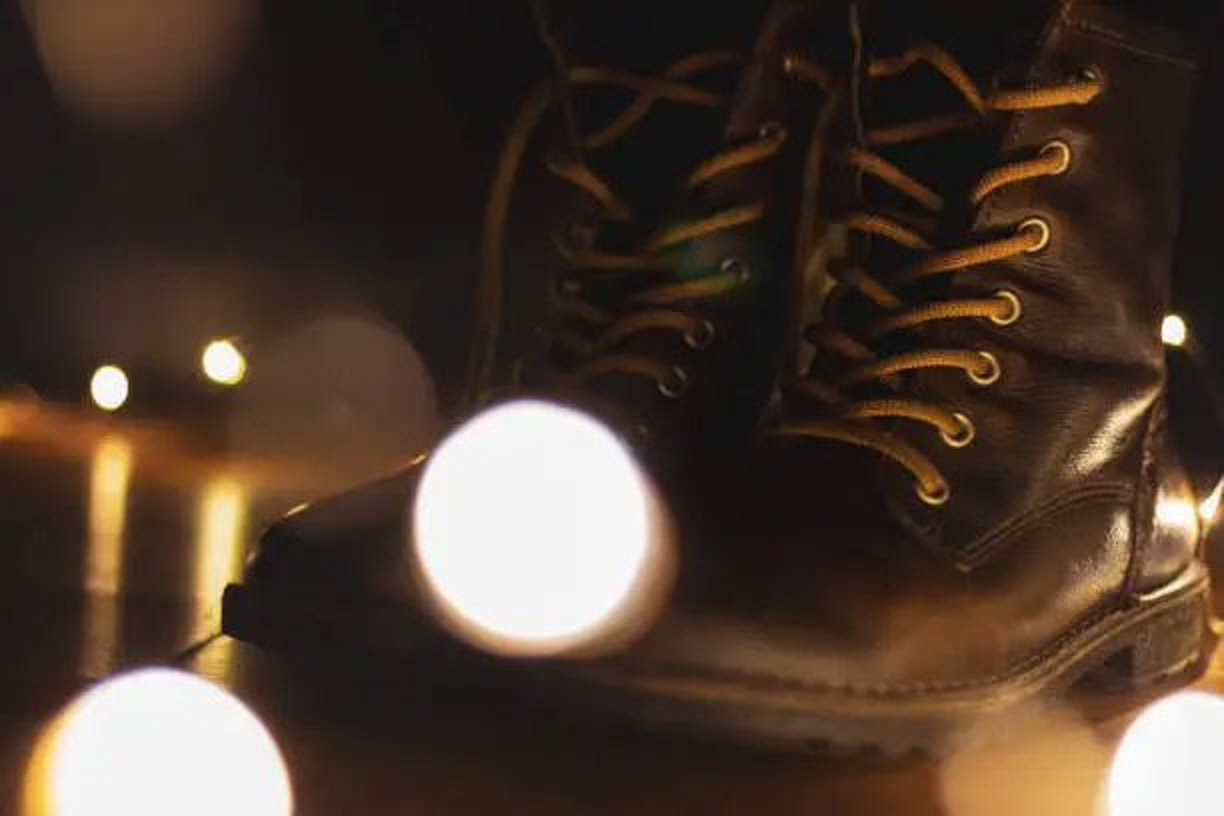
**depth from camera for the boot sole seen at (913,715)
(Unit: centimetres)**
78.0 cm

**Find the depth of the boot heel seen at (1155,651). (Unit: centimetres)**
88.0 cm

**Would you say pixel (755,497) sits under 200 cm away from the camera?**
yep

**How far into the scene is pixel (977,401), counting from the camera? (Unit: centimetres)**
84.4 cm

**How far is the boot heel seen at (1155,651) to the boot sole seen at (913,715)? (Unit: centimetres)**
14.6 cm

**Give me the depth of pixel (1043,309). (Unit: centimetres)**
84.6 cm

